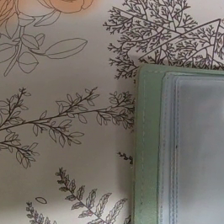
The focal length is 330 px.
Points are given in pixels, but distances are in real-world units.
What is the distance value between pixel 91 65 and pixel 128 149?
0.044 metres

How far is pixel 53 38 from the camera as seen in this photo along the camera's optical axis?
6.05 inches

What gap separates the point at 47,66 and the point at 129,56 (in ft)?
0.130

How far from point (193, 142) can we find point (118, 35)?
0.211 feet

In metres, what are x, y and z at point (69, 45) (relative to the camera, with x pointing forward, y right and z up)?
(0.155, -0.020, 0.031)

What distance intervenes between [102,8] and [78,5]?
0.46 inches

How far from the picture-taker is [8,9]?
0.151 m

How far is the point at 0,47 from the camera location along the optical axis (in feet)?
0.490

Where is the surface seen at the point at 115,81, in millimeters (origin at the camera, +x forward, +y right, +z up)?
(158, 2, 15)

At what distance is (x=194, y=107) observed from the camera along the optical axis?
6.44 inches

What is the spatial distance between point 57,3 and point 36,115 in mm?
54

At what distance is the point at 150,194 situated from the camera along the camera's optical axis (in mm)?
157

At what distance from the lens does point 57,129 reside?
0.498 ft

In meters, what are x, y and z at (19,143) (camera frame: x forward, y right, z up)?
(0.148, -0.042, -0.014)

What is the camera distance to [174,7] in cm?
16.5

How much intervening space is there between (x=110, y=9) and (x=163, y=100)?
0.052 metres

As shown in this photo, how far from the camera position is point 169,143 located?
0.526 feet

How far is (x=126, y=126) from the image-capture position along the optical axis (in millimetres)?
157
